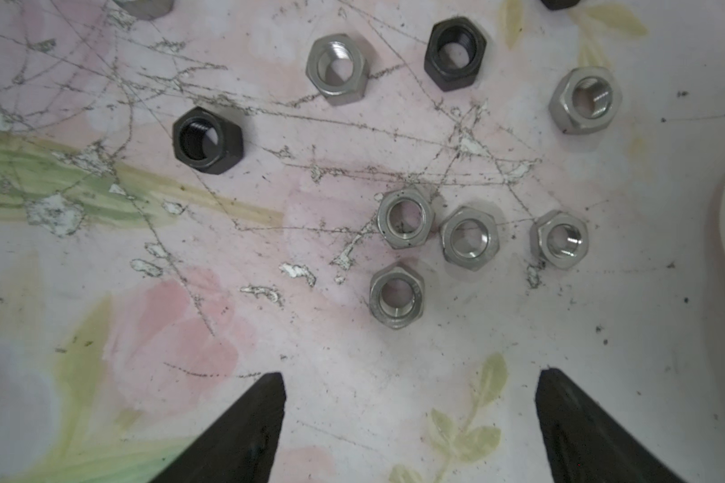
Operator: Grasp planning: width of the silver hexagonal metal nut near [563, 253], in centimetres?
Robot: It measures about 2.6 centimetres.
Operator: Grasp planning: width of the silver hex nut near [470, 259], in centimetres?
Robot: It measures about 2.8 centimetres.
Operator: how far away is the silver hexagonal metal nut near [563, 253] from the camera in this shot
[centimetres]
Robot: It's 13.7 centimetres away.
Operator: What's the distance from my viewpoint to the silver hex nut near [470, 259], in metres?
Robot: I'd estimate 0.132 metres.
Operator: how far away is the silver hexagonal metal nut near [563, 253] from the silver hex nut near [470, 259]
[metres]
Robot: They're about 0.043 metres apart.
